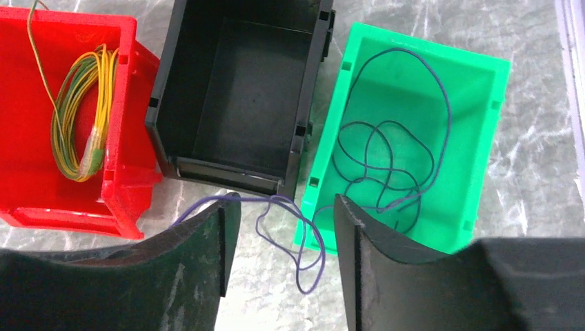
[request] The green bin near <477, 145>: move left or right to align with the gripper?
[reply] left
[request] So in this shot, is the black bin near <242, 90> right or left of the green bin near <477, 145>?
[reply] left
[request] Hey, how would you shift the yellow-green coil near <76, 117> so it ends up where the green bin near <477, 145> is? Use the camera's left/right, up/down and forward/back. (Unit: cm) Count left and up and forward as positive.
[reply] -35.2, -3.3, -8.6
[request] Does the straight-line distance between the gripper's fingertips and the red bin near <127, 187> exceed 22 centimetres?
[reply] no
